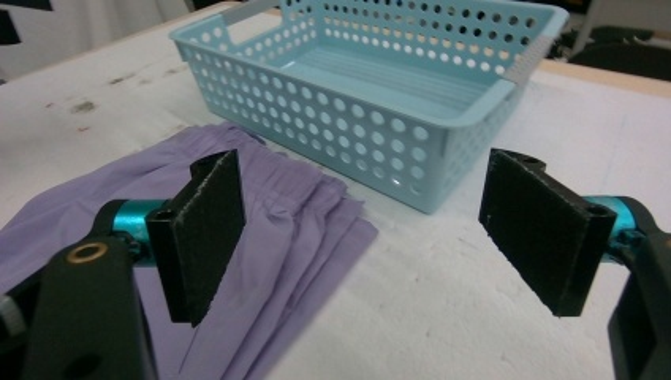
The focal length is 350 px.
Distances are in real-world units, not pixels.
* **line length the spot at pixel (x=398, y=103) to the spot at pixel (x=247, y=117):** 15.0 cm
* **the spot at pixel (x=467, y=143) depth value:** 22.6 cm
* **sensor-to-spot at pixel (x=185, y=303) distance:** 7.6 cm
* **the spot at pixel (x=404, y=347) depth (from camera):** 18.1 cm
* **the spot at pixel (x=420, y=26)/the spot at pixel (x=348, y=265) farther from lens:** the spot at pixel (x=420, y=26)
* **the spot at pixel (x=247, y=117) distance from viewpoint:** 32.2 cm
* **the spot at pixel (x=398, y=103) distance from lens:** 35.0 cm
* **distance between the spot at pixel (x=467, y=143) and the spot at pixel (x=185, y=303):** 20.0 cm
